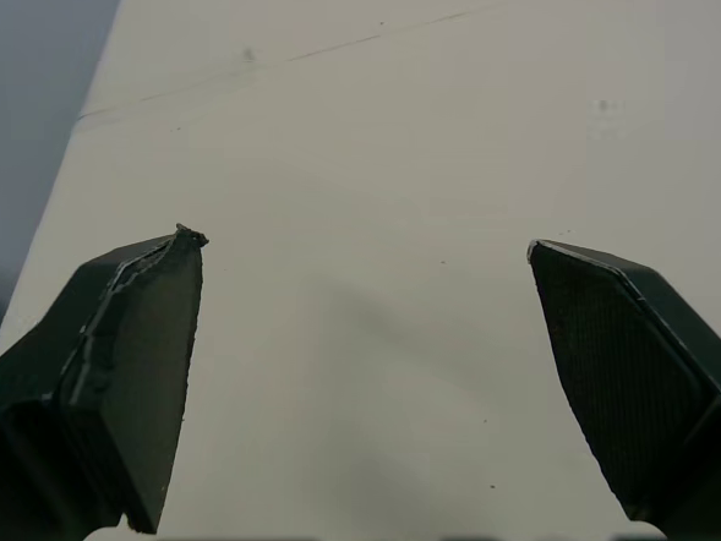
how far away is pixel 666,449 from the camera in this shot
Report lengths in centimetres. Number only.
6.3
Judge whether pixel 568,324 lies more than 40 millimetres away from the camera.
Yes.
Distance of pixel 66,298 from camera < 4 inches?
Yes.
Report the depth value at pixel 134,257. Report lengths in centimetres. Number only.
7.3
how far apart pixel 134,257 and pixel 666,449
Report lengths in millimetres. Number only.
80
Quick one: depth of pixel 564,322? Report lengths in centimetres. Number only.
8.8
